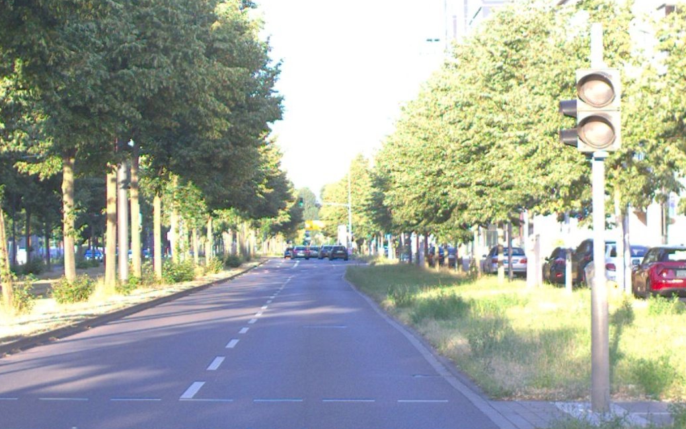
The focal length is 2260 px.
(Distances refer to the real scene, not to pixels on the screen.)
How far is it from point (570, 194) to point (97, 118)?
11598 mm

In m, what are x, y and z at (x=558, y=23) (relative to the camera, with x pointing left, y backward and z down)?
(-6.01, -63.27, -5.29)

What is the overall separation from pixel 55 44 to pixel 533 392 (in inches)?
533

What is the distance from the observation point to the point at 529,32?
63.5m

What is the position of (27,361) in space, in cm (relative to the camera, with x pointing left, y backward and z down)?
(415, -2976, 192)

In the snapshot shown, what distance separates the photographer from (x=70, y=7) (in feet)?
111

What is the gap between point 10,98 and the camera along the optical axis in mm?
42967

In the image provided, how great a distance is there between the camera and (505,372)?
83.8 ft

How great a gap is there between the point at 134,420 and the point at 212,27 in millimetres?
34331

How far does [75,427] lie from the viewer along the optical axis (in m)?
19.2

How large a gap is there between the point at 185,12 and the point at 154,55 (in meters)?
1.32

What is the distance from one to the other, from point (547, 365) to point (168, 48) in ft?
93.8

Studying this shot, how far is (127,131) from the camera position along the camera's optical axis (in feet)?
174

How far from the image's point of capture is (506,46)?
246 ft

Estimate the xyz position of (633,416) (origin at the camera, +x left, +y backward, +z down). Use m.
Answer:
(-2.62, -20.39, 1.81)

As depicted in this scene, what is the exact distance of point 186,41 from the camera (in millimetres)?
53574

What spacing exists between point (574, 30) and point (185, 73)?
9595 mm

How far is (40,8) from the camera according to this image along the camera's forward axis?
34694 mm
